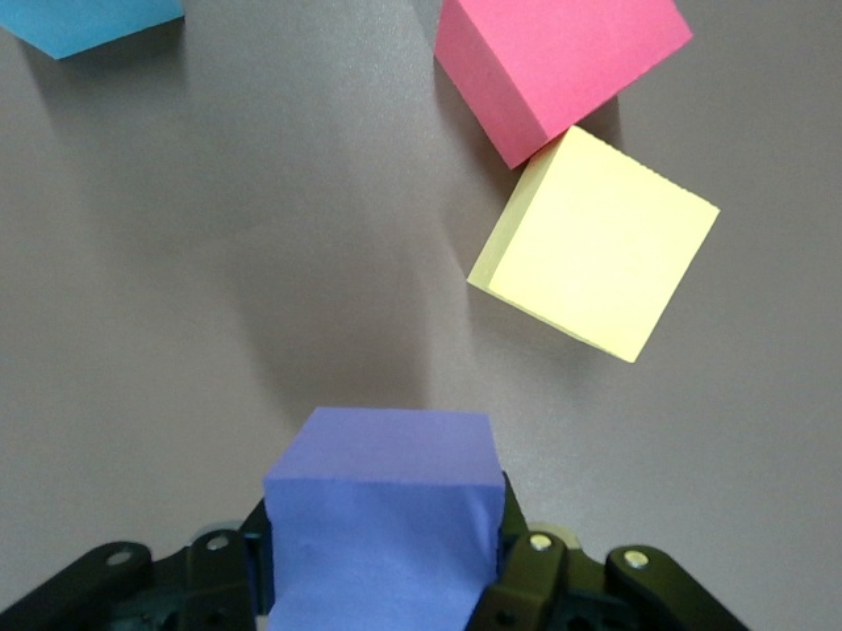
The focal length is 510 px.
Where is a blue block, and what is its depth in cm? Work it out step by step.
Location: (387, 498)
Edge pixels: (270, 519), (500, 519)
Size in the image = 500 - 270 = 230 px
Actual size ~ 5.6 cm
Distance = focal length * actual size / size in the image = 510 * 5.6 / 230 = 12.4 cm
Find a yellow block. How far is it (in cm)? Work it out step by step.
Location: (595, 242)
Edge pixels: (548, 323), (637, 164)
Size in the image = sqrt((637 - 548)**2 + (323 - 164)**2) = 182 px
Actual size ~ 6.3 cm
Distance = focal length * actual size / size in the image = 510 * 6.3 / 182 = 17.7 cm
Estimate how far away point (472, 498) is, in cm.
12.3
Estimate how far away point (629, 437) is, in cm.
24.8
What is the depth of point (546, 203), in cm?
17.5
